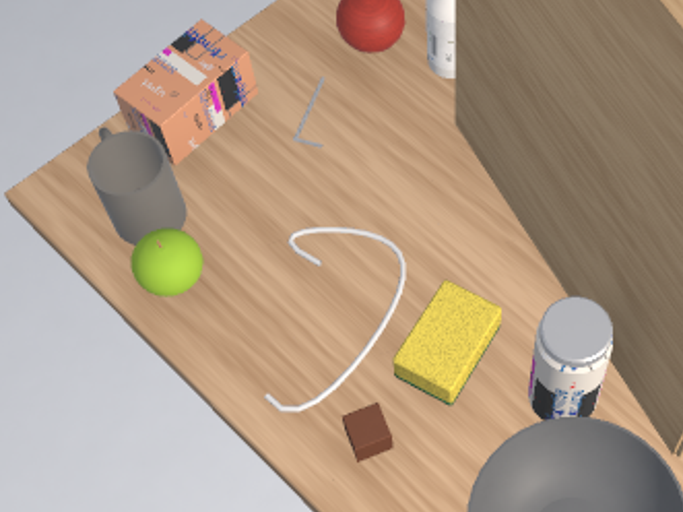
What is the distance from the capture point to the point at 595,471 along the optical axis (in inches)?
41.41

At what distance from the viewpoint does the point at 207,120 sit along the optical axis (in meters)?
1.257

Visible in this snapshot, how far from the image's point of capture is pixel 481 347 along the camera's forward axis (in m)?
1.108

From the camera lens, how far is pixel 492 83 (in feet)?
3.577

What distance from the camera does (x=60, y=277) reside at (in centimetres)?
201.0

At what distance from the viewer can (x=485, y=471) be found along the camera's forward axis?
1.020m

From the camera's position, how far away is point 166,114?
120.7 cm

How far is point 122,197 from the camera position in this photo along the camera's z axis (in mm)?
1137

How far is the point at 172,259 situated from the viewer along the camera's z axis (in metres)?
1.144
